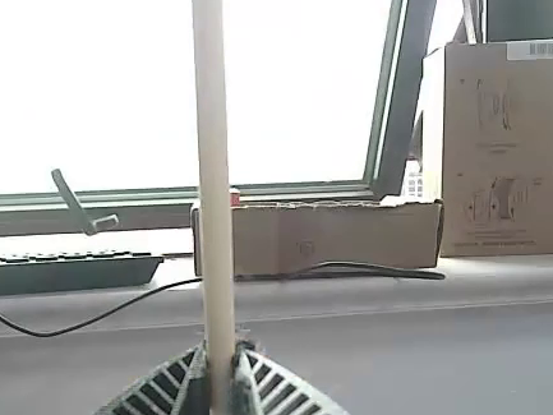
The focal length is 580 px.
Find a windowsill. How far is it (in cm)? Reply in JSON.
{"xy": [478, 282], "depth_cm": 43.9}
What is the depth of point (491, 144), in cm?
49.3
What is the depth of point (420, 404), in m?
0.475
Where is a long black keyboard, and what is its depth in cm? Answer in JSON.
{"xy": [18, 273], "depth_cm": 39.9}
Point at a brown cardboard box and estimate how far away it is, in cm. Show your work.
Location: (531, 127)
Edge pixels: (529, 43), (533, 252)
Size in pixels = √((533 - 529)² + (252 - 43)²) = 209 px
Actual size ≈ 17.5 cm
Distance = focal length · actual size / size in pixels = 580 · 17.5 / 209 = 48.6 cm
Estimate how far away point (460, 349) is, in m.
0.471
